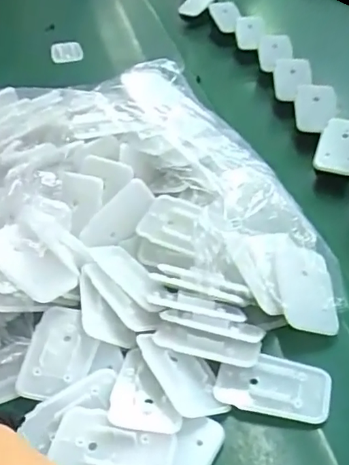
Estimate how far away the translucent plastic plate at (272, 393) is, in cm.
31.8
